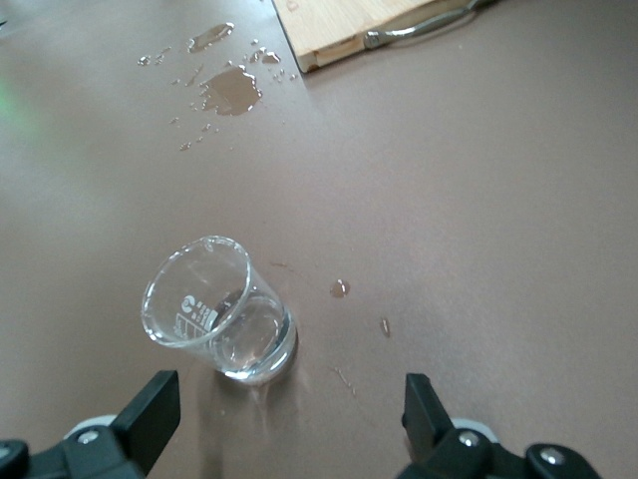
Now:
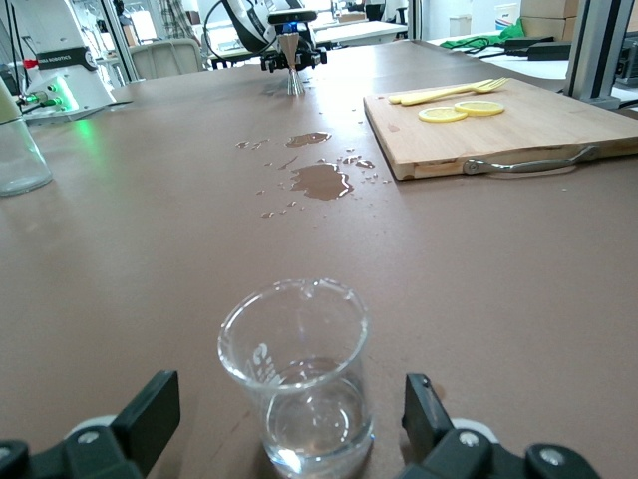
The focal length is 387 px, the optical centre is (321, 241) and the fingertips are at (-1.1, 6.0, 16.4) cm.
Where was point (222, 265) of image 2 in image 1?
[155, 213]
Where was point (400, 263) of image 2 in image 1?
[312, 175]
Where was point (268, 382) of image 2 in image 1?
[205, 322]
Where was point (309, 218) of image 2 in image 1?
[225, 140]
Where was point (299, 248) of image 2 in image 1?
[221, 178]
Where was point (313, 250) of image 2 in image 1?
[233, 177]
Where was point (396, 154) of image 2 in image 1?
[296, 43]
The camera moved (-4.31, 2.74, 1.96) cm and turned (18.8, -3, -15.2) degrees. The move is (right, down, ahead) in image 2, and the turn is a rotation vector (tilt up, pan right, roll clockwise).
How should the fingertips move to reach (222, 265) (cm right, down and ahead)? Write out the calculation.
Match in image 1: (155, 213)
Lens distortion: small
Corrected for the turn = (155, 213) rotated by (-18.8, 3, 15.2) degrees = (173, 299)
Disparity in x = 173 - 222 = -49 px
Pixels from centre = 173 - 321 = -148 px
Depth = (focal length * move right - pixels from centre * move ahead) / disparity = (387 * (-4.31) - (-148) * 1.96) / (-49) = (-1667.97 - (-290.08)) / (-49) = -1377.89 / (-49) = 28.1 cm
Right of the camera = (x - centre x) * depth / focal length = (222 - 321) * 28.1 / 387 = -7.2 cm
Down from the camera = (y - centre y) * depth / focal length = (265 - 241) * 28.1 / 387 = 1.7 cm
From the fingertips = (right, down, depth) - fingertips = (-7.2, 1.7, 28.1) - (-1.1, 6.0, 16.4) = (-6.1, -4.3, 11.7) cm
Is that point where the fingertips would close? no
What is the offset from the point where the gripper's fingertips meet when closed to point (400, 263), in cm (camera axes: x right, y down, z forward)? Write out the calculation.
Match in image 1: (312, 175)
Lens distortion: small
Corrected for the turn = (312, 175) rotated by (-18.8, 3, 15.2) degrees = (333, 304)
Disparity in x = 333 - 400 = -67 px
Pixels from centre = 333 - 321 = 12 px
Depth = (focal length * move right - pixels from centre * move ahead) / disparity = (387 * (-4.31) - 12 * 1.96) / (-67) = (-1667.97 - 23.52) / (-67) = -1691.49 / (-67) = 25.2 cm
Right of the camera = (x - centre x) * depth / focal length = (400 - 321) * 25.2 / 387 = 5.1 cm
Down from the camera = (y - centre y) * depth / focal length = (263 - 241) * 25.2 / 387 = 1.4 cm
From the fingertips = (right, down, depth) - fingertips = (5.1, 1.4, 25.2) - (-1.1, 6.0, 16.4) = (6.2, -4.6, 8.8) cm
Is that point where the fingertips would close? no
